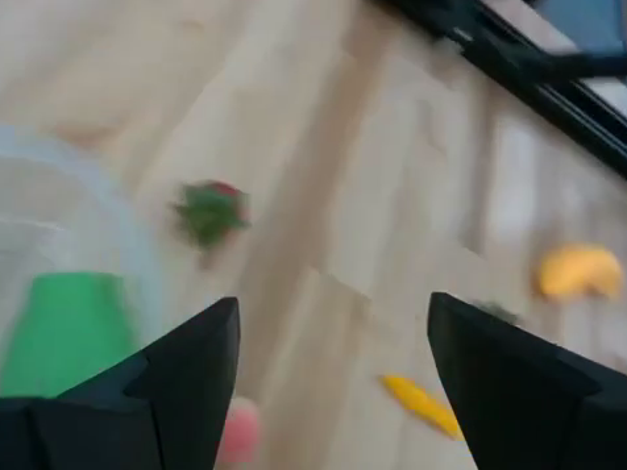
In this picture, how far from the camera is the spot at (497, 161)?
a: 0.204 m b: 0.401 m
b: 0.401 m

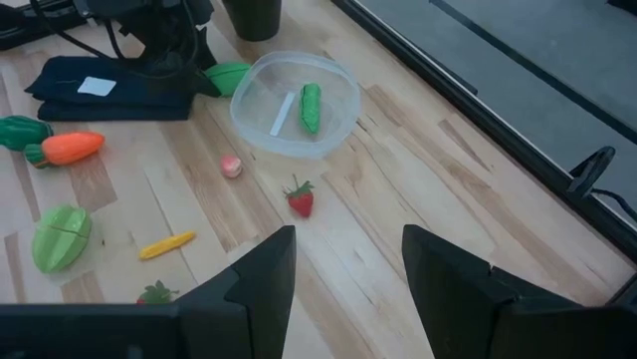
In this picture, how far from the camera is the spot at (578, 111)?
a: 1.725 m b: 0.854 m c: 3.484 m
a: 1.725 m

